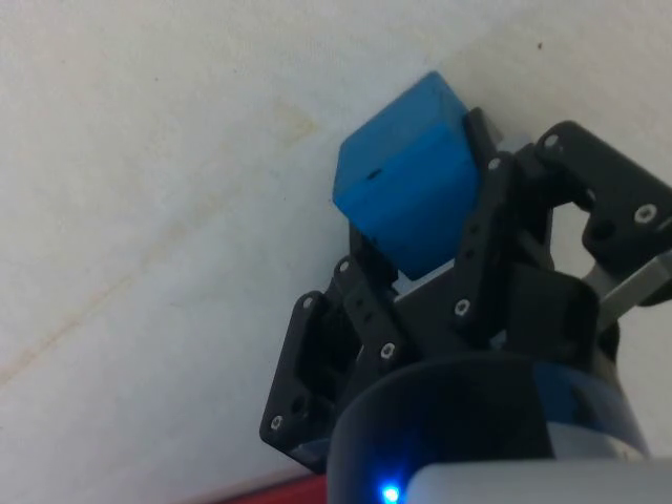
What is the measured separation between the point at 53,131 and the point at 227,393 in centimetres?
16.3

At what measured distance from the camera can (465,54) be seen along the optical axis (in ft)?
0.814

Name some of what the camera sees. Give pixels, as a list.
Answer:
- block (410,190)

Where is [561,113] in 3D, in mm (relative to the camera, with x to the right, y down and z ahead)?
(90, -61, 260)

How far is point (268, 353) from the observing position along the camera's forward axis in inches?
13.26

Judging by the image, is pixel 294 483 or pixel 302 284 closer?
pixel 302 284

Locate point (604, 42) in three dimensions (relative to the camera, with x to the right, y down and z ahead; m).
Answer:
(0.101, -0.084, 0.244)

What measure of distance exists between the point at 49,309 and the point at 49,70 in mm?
124

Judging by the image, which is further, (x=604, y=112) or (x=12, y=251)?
(x=12, y=251)

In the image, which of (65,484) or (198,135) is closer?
(198,135)

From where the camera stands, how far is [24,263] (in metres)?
0.308

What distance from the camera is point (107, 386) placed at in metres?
0.353

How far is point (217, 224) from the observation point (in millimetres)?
293

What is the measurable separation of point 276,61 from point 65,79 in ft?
0.280

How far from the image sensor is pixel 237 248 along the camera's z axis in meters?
0.301

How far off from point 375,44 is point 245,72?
5.2 cm

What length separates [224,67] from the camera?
25.4 centimetres

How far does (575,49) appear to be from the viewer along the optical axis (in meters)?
0.246
